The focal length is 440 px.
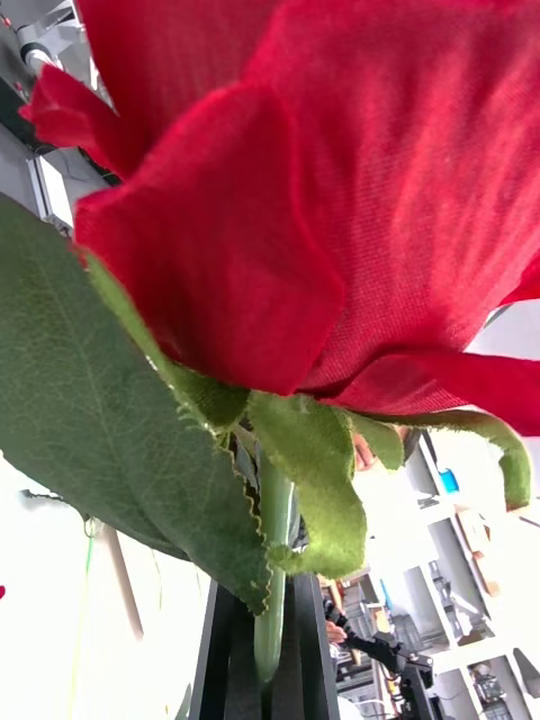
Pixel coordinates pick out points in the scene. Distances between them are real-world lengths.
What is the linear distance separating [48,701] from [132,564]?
18.0cm

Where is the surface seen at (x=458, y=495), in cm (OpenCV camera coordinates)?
(203.9, 144.9, 469.2)

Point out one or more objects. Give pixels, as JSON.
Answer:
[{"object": "bloom", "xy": [281, 170]}]

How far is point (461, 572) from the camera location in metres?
4.489

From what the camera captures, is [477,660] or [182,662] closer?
[182,662]

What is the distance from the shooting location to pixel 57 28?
2160mm

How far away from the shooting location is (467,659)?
4188 mm

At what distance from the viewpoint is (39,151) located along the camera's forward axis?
7.913 feet

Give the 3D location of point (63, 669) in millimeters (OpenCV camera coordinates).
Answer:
(-197, 299, 421)

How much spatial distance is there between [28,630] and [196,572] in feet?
1.287

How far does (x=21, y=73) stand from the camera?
221.7 cm

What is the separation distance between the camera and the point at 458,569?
4.504 m

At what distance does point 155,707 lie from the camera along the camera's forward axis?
1.755 ft

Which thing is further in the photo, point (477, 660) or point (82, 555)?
point (477, 660)

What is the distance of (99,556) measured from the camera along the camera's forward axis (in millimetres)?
538

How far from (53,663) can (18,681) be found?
45 millimetres

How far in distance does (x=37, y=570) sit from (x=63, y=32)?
2662mm
